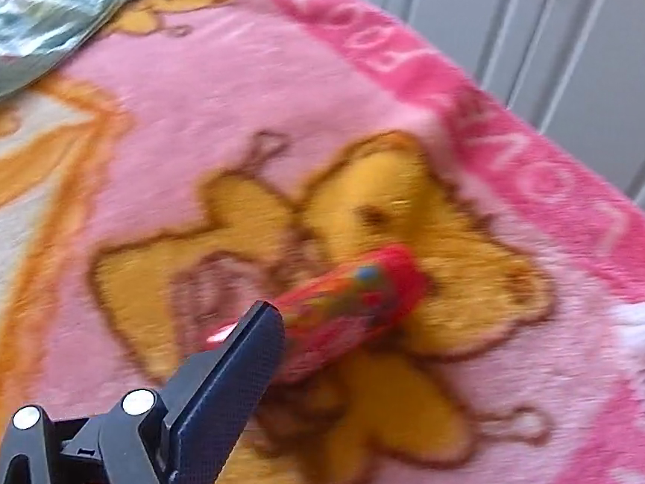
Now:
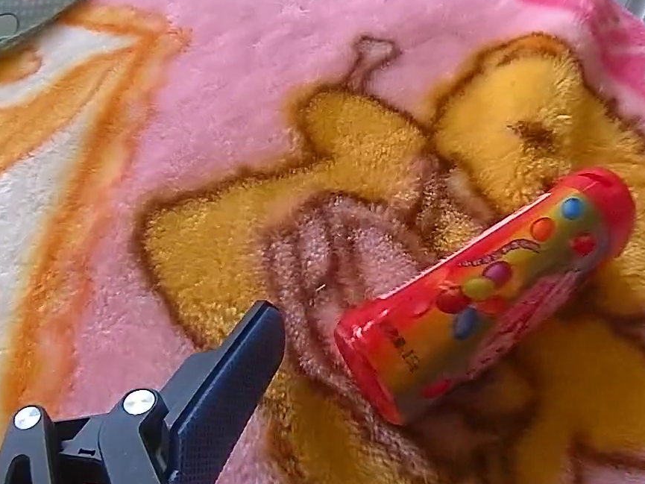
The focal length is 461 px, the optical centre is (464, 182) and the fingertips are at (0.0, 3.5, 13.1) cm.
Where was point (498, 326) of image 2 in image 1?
[301, 346]
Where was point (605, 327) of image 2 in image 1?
[404, 360]
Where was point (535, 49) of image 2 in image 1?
[391, 145]
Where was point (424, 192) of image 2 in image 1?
[286, 256]
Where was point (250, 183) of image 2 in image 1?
[169, 241]
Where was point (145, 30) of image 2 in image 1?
[101, 108]
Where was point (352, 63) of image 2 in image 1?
[250, 153]
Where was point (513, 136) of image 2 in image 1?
[356, 216]
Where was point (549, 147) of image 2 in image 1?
[383, 225]
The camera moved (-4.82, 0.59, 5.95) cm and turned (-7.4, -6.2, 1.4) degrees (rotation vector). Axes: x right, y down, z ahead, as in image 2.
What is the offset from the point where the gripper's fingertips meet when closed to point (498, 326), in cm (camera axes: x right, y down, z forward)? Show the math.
Match in image 1: (301, 346)
Lens distortion: too large to triangulate
Depth by eye: about 10.4 cm
Right of the camera: about 0.8 cm
Down from the camera: about 3.4 cm
Offset = (right, down, depth) - fingertips = (0.8, 3.4, 10.4) - (0.0, 3.5, 13.1) = (0.8, -0.1, -2.7) cm
If I closed now, would that point be between the fingertips? maybe
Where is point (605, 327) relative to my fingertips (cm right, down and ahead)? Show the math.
Match in image 1: (404, 360)
Lens distortion: too large to triangulate
Depth by eye: about 13.8 cm
Right of the camera: about 4.6 cm
Down from the camera: about 4.6 cm
Offset = (right, down, depth) - fingertips = (4.6, 4.6, 13.8) - (0.0, 3.5, 13.1) = (4.6, 1.1, 0.7) cm
If I closed now, would that point be between the fingertips? maybe
